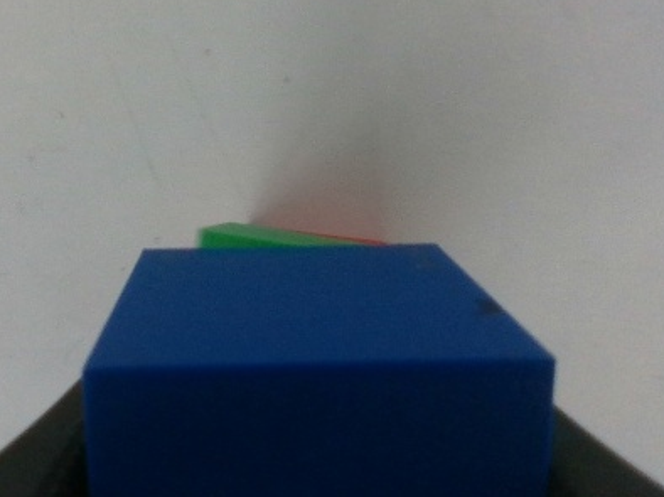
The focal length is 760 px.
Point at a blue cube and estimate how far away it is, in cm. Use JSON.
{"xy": [317, 381], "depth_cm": 9.6}
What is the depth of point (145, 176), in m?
0.271
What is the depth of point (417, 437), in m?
0.097
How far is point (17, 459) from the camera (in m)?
0.089
